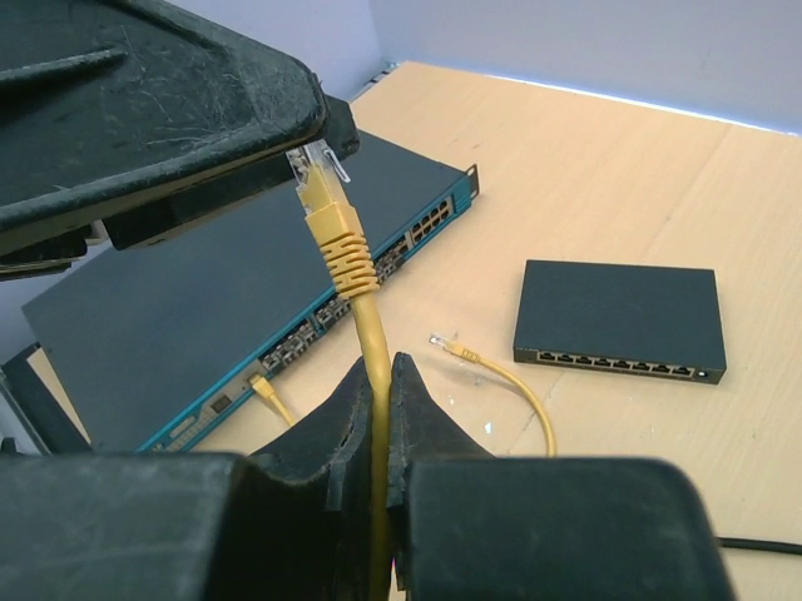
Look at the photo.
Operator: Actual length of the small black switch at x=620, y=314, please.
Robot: Roughly 6.2 inches.
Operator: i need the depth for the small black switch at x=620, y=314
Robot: It's 16.1 inches away.
